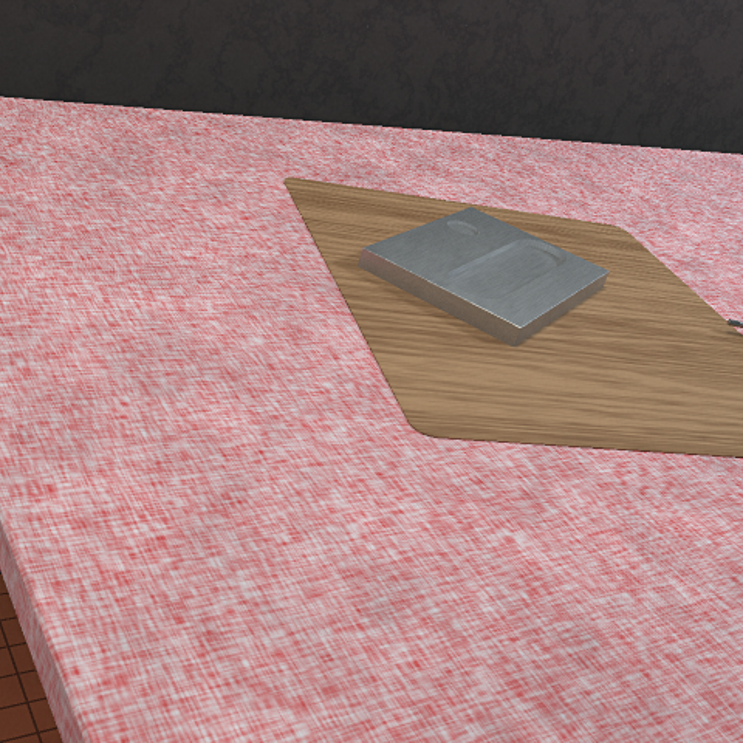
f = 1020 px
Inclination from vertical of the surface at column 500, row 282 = 90 degrees
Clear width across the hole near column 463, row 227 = 0.032 m
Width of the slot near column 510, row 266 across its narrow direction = 0.051 m
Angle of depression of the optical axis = 29 degrees
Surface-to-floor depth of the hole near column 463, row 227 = 0.003 m
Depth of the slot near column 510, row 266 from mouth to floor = 0.007 m
